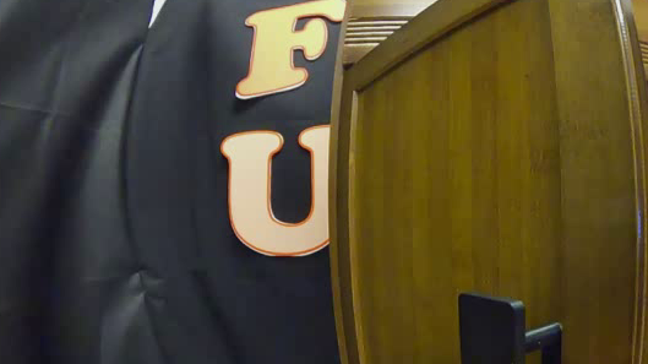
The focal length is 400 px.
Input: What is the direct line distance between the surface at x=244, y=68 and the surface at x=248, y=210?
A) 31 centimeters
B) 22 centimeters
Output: A
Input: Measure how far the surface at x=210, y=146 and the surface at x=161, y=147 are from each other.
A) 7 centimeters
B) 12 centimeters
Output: B
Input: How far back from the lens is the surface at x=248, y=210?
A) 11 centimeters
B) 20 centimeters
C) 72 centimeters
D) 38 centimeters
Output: C
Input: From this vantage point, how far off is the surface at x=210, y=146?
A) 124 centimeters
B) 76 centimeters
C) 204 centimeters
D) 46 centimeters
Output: B
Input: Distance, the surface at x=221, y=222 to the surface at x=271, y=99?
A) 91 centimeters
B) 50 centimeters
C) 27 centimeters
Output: C
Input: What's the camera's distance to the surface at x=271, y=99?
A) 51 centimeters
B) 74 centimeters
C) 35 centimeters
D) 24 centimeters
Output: B
